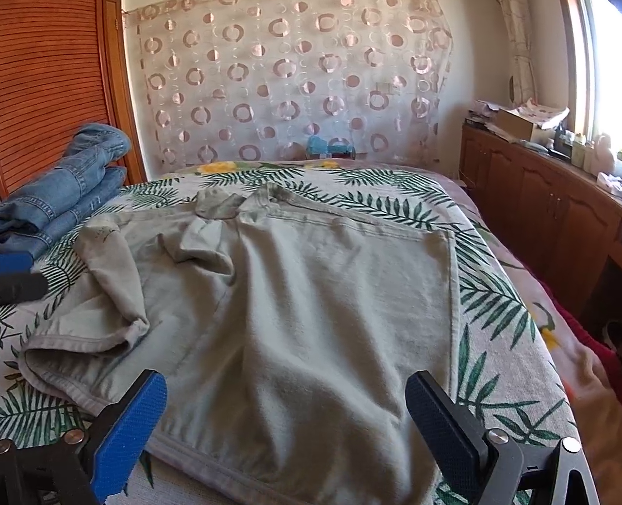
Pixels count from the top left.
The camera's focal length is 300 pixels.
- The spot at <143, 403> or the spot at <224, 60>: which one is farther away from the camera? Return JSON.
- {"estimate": "spot at <224, 60>"}
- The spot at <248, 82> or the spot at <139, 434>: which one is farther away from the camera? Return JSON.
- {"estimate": "spot at <248, 82>"}
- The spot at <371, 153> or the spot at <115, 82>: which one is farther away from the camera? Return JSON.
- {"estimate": "spot at <371, 153>"}
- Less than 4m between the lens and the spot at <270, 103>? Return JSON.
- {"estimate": true}
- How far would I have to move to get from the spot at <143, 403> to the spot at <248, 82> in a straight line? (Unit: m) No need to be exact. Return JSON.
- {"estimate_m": 2.2}
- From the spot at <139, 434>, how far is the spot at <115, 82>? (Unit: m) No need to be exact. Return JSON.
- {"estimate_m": 1.6}
